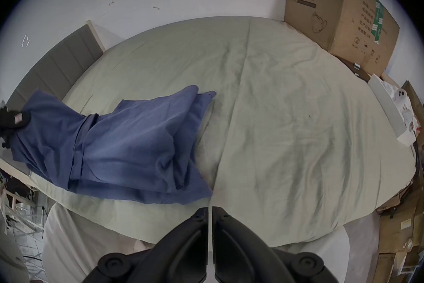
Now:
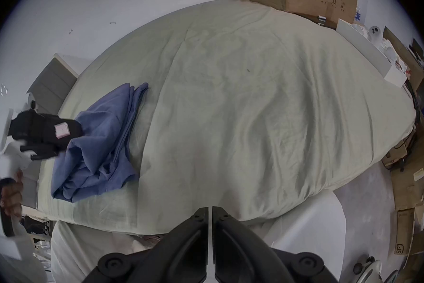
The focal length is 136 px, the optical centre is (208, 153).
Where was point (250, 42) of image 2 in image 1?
[308, 85]
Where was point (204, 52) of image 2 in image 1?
[271, 81]
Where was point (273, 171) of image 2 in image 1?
[321, 208]
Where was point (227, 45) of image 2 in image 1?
[291, 81]
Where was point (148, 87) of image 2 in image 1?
[215, 97]
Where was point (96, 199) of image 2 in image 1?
[134, 205]
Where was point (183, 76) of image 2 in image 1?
[254, 100]
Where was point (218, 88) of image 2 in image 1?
[288, 127]
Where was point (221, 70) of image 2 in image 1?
[289, 108]
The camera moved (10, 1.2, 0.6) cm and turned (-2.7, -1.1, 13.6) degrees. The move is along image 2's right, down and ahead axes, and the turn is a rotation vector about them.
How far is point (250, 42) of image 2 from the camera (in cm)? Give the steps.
In image 1: (308, 85)
Lens distortion: too large to triangulate
Depth by eye: about 20.3 cm
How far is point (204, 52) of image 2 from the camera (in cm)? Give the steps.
In image 1: (271, 81)
Lens distortion: too large to triangulate
Depth by eye: about 21.5 cm
